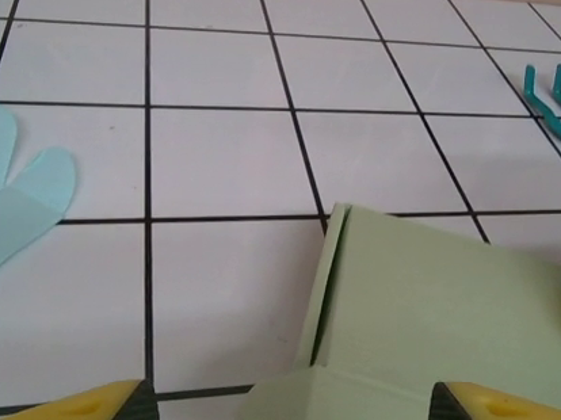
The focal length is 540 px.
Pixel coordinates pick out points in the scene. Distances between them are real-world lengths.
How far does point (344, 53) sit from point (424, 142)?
11.4cm

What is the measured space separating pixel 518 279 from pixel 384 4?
346mm

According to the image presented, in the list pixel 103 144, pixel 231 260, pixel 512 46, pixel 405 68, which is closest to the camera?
pixel 231 260

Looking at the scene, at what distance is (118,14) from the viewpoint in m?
0.428

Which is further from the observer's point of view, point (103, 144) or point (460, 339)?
point (103, 144)

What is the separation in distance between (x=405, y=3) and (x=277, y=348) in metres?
0.401

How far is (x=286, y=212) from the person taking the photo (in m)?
0.314

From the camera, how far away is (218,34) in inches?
16.94

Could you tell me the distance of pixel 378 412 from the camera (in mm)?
206

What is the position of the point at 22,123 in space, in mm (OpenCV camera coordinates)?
(-158, -53, 328)

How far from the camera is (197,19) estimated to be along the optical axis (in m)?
0.441

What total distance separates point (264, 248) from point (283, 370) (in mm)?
71

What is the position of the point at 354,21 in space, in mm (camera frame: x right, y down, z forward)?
(67, -170, 482)

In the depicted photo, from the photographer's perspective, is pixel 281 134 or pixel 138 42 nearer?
pixel 281 134

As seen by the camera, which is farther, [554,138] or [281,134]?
[554,138]

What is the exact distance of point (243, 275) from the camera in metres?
0.279

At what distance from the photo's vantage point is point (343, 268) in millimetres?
252

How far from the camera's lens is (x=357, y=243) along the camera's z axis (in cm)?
26.4

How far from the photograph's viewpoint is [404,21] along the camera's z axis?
497 mm

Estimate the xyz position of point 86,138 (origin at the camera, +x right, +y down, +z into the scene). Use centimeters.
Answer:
(-11.9, -4.3, 32.8)

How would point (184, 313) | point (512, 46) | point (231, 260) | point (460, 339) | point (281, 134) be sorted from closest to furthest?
point (460, 339)
point (184, 313)
point (231, 260)
point (281, 134)
point (512, 46)

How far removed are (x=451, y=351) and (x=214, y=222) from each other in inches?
5.59

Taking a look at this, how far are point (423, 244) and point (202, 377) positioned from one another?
0.407 ft
